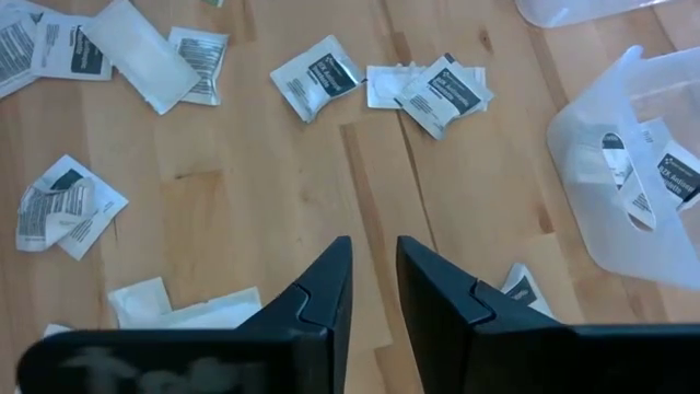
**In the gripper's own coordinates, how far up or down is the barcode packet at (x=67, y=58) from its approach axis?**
up 5.8 cm

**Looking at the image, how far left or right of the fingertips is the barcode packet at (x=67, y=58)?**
left 21.6 cm

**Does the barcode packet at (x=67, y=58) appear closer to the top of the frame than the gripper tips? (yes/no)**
yes

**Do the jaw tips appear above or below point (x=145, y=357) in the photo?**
above

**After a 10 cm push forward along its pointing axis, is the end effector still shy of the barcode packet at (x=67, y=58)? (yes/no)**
yes

